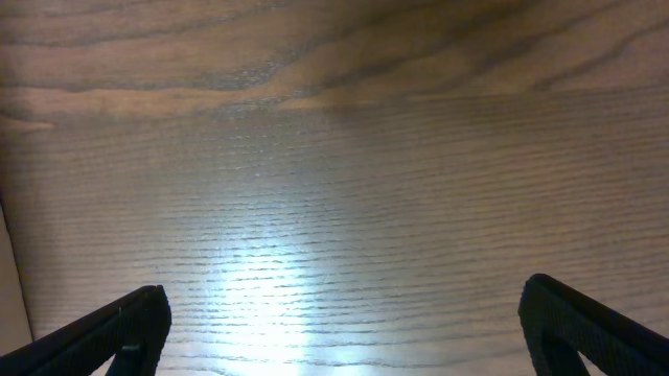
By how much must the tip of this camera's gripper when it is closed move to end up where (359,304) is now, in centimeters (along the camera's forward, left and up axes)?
(11.6, -1.7, -3.9)

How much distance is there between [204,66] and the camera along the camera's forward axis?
19.4 centimetres

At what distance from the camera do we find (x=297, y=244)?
208mm

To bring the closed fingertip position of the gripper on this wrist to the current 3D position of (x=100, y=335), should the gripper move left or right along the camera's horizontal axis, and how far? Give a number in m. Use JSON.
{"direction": "left", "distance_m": 0.047}

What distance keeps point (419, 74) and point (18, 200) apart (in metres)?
0.263

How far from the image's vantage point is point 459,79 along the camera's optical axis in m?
0.184

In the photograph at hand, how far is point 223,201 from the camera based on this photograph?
0.207 meters

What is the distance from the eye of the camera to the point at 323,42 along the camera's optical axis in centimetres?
18.7

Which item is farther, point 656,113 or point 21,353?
point 656,113

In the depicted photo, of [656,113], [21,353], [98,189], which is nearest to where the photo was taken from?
[21,353]

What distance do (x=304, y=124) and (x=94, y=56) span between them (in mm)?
131

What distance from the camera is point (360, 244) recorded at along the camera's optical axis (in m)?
0.205

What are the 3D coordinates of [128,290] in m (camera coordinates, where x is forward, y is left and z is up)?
(0.222, 0.134, -0.069)

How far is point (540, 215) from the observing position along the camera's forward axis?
0.634 ft

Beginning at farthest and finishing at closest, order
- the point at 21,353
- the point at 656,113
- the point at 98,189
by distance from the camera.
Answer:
the point at 98,189, the point at 656,113, the point at 21,353

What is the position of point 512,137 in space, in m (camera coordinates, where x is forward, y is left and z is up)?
(0.187, -0.101, 0.027)

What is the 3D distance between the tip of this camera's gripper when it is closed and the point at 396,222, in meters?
0.114

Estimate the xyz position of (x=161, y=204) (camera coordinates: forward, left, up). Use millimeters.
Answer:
(210, 106, -11)

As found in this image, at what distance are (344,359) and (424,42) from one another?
0.649 feet

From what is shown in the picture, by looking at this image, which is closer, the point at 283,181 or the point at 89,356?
the point at 89,356

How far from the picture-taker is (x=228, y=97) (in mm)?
196

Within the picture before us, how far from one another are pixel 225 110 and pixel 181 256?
0.097m

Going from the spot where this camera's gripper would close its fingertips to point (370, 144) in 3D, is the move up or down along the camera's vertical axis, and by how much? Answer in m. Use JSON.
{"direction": "up", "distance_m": 0.059}

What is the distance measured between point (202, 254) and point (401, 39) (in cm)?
17.4

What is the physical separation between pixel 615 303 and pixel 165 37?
304 mm

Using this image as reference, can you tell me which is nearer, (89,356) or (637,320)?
(89,356)

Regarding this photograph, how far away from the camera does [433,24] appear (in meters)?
0.181
